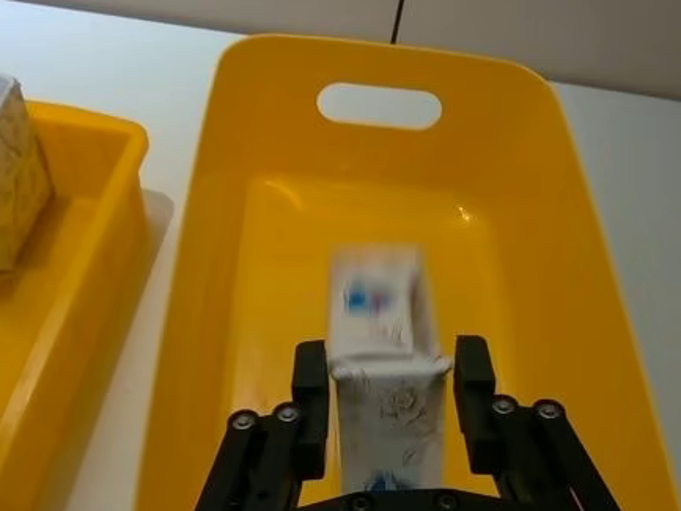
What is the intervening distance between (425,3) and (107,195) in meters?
0.332

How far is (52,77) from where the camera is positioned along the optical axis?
0.490 meters

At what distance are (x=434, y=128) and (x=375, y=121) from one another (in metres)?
0.095

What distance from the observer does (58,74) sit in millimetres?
493

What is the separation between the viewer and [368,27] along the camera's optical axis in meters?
0.555

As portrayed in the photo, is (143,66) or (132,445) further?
(143,66)

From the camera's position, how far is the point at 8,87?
329mm

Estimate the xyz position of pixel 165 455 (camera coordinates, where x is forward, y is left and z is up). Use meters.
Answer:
(0.247, 0.069, -0.080)

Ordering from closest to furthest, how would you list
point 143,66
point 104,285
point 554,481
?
point 554,481 < point 104,285 < point 143,66

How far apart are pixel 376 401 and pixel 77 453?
0.224m

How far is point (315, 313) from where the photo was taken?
0.397 m

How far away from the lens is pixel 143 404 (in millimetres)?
346

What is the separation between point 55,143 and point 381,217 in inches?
8.52

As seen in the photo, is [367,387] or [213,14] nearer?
[367,387]

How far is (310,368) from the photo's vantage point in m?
0.164

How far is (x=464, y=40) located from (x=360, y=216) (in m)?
0.224

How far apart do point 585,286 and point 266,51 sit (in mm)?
224

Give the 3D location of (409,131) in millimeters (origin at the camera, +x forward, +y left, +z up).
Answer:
(418, -47, 84)

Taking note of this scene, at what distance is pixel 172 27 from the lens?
540mm

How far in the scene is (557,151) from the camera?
361mm

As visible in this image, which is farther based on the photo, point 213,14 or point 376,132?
point 213,14

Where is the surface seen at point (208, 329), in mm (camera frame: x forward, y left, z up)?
(340, 72, -40)

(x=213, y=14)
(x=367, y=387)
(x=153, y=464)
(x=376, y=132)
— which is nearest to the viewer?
(x=367, y=387)
